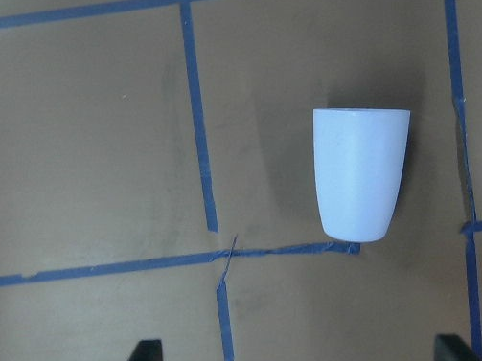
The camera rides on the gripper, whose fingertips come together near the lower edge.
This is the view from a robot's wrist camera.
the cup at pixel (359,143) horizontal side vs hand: right
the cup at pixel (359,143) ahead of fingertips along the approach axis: 19 centimeters
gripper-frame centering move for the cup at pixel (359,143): right: 6 centimeters, up: 7 centimeters
